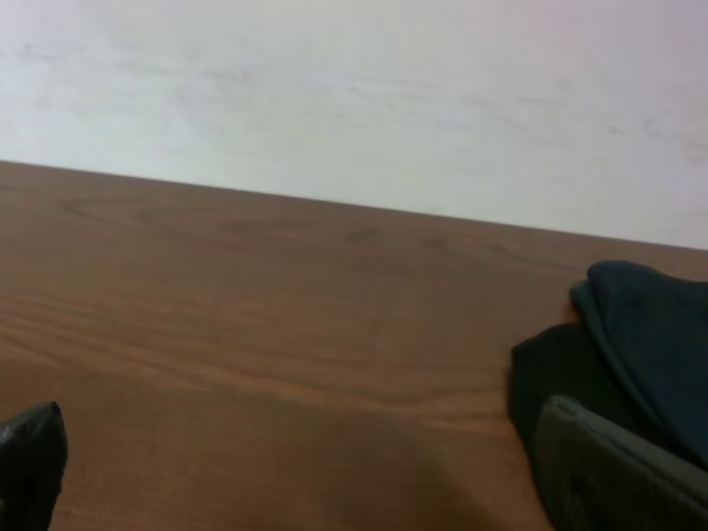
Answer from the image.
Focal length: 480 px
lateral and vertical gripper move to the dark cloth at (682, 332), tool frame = right 28 cm and down 12 cm
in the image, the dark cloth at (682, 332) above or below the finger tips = above
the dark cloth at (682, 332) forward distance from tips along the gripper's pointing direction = 23 cm
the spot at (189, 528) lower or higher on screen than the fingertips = lower
